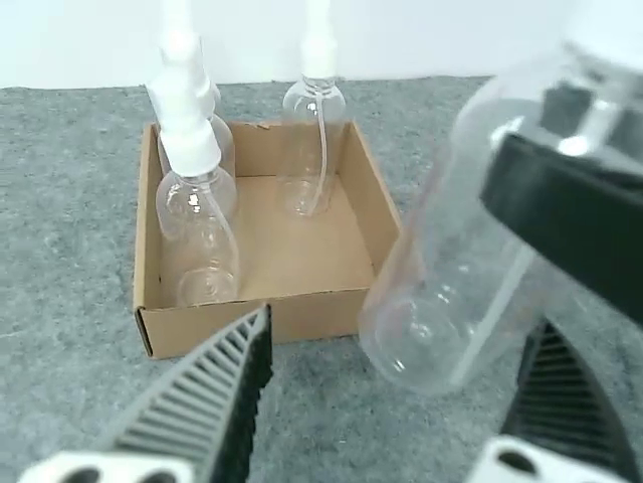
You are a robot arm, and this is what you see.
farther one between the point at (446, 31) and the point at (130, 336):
the point at (446, 31)
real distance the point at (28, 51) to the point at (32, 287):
0.293 m
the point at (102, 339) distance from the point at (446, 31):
0.495 m
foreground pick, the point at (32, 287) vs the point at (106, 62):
the point at (32, 287)
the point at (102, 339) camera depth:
0.293 m
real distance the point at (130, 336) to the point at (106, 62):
0.345 m
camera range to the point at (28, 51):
0.469 m
